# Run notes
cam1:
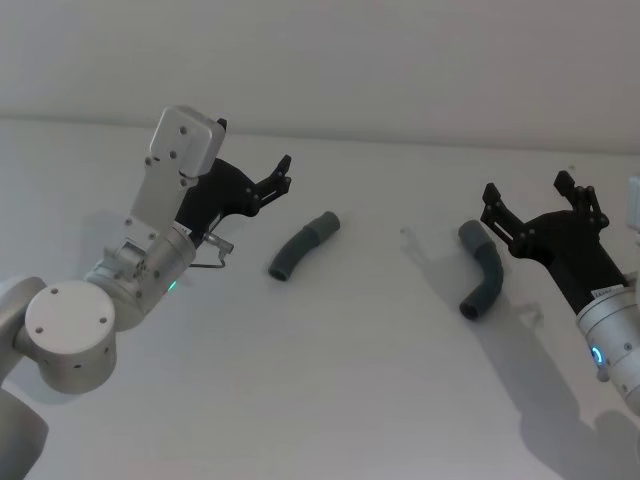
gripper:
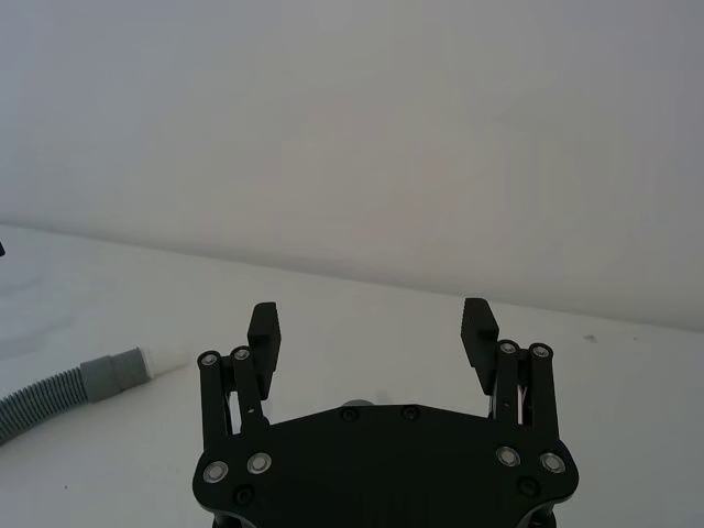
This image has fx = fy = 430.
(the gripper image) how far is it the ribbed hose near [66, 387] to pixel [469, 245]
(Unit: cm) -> I get 35.0 centimetres.
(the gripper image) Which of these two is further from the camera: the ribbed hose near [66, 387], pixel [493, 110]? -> Probably pixel [493, 110].
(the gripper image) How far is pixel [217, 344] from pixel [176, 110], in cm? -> Close to 24.8 centimetres.
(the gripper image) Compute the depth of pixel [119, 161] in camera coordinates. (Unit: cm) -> Close to 48.4 centimetres.
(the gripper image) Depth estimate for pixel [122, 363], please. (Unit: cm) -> Close to 29.7 centimetres.
